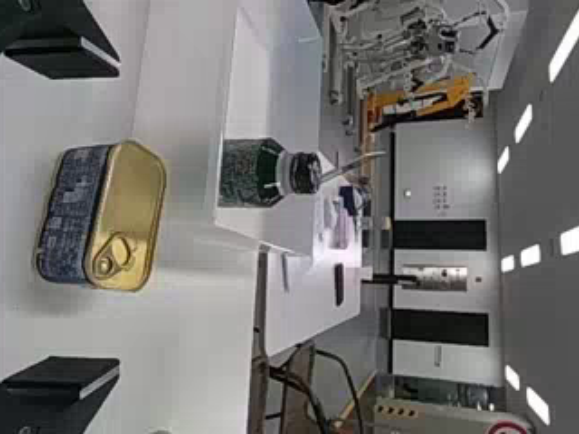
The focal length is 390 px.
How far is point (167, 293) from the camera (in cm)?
38.0
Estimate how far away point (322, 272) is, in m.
1.31
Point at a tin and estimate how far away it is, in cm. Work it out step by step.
Position in the image: (127, 217)
Edge pixels: (89, 285), (112, 145)
Size in pixels = sqrt((112 - 89)^2 + (285 - 145)^2) = 142 px
Real size ≈ 9.1 cm
Distance from the camera = focal length * real size / size in pixels = 390 * 9.1 / 142 = 25.0 cm
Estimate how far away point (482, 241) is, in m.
7.20
